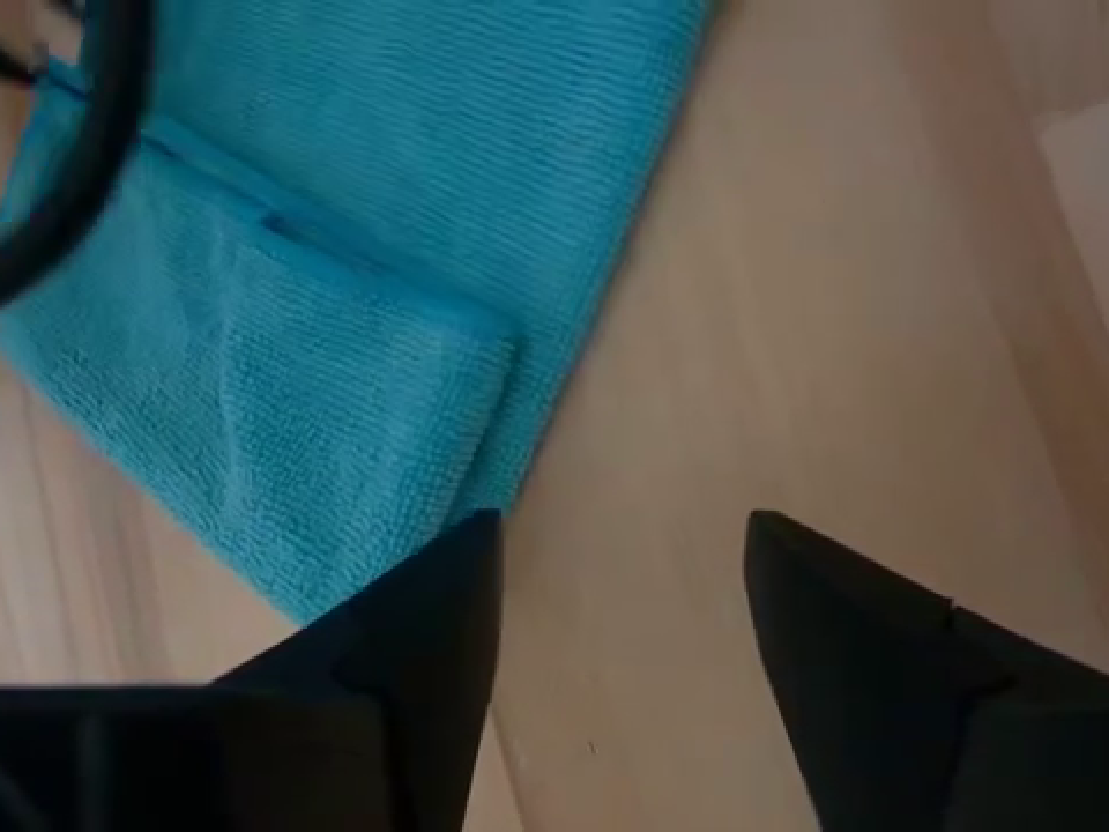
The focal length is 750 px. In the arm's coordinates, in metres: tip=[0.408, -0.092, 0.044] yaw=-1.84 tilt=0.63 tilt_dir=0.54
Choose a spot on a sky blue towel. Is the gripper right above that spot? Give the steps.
Sky blue towel: pixel (301, 336)
Where the gripper would land: (733, 530)
Error right in the picture ≈ -0.100 m
Error up in the picture ≈ 0.045 m
Picture right, in the arm's axes = (cos(yaw), sin(yaw)) = (cos(-1.84), sin(-1.84)) = (-0.266, -0.964)
Picture up, in the arm's axes = (-sin(yaw), cos(yaw)) = (0.964, -0.266)
Move = error right · picture right + error up · picture up = -0.100 · (-0.266, -0.964) + 0.045 · (0.964, -0.266) = (0.070, 0.084) m
New position = tip + move = (0.408, -0.092) + (0.070, 0.084) = (0.478, -0.008) m
Length of the move = √(0.070² + 0.084²) = 0.109 m
Lined up (within 0.02 m)? 0.109 ≥ 0.02, so no
